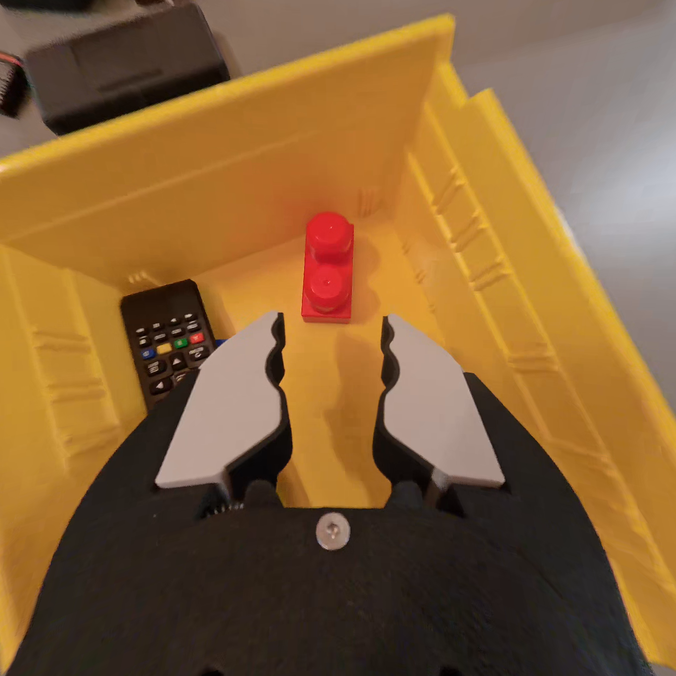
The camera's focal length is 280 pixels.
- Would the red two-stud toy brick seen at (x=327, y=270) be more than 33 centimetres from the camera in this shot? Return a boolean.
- False
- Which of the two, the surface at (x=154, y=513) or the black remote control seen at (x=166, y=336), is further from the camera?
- The black remote control seen at (x=166, y=336).
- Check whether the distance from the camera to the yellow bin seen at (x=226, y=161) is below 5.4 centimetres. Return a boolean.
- False
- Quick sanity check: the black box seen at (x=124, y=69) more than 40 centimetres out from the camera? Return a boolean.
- False
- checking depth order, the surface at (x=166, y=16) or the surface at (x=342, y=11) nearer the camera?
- The surface at (x=166, y=16).
